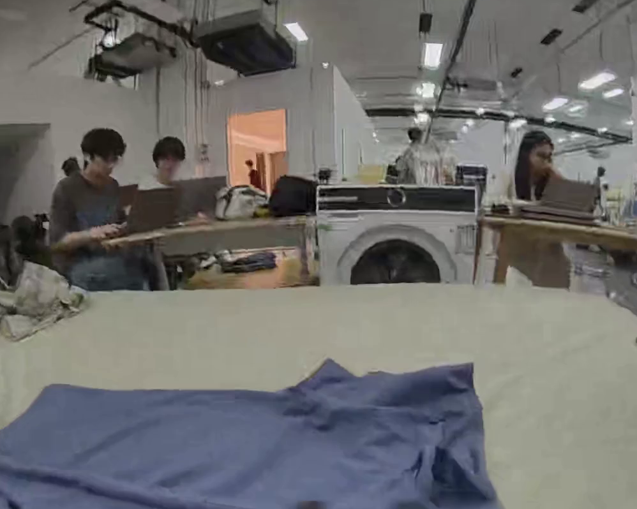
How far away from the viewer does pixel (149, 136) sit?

About 5.96m.

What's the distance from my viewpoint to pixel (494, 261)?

Roughly 1.28m from the viewpoint.

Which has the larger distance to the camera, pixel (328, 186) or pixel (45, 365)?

Pixel (328, 186) lies farther out.

